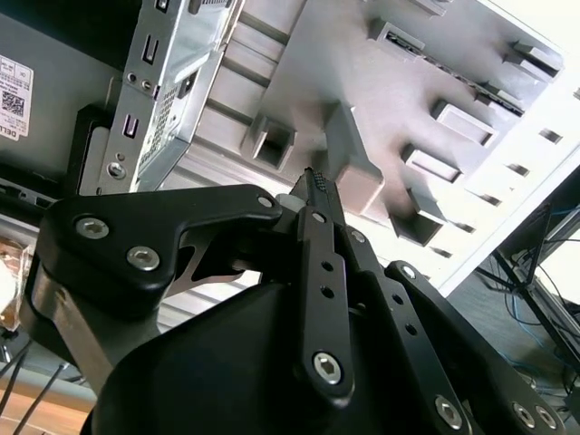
distance from the spot at (488, 62) to the spot at (106, 301) (mm): 340
distance from the spot at (311, 227) to the spot at (412, 368) (mm): 52
distance from the spot at (357, 334) to the spot at (274, 34) (mm): 282
closer to camera (the spot at (106, 301) vs the spot at (274, 34)): spot at (106, 301)
camera depth of the spot at (449, 62) (mm): 301
